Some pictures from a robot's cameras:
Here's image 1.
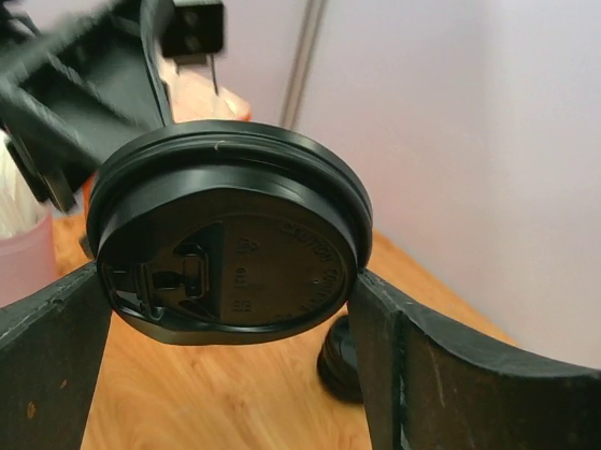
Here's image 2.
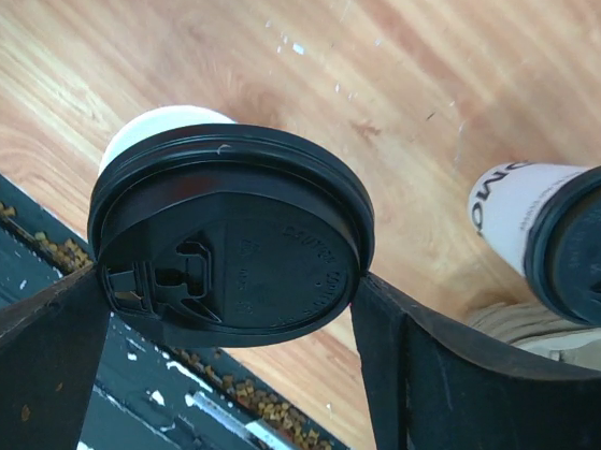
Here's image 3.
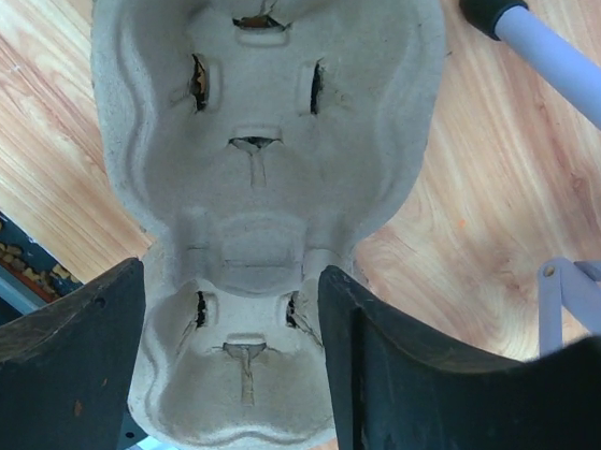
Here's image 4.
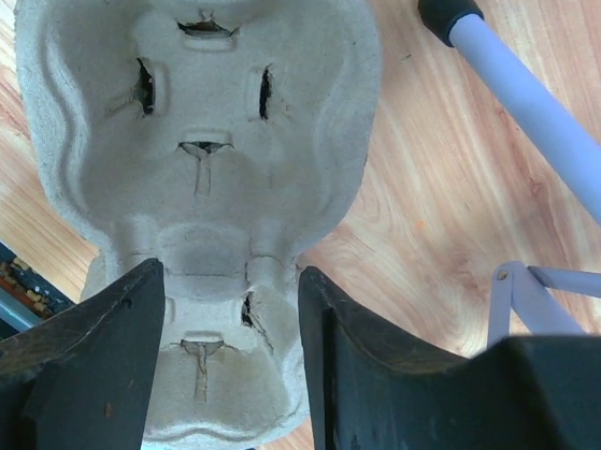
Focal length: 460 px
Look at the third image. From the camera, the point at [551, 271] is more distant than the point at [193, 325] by 0.04 m.
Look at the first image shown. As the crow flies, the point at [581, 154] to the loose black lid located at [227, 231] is 0.63 m.
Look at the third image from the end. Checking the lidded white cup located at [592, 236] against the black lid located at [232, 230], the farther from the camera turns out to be the lidded white cup.
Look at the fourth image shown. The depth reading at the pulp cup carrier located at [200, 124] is 0.18 m.
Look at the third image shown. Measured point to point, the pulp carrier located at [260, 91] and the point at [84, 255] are 0.14 m apart.
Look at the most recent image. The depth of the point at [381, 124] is 0.23 m.
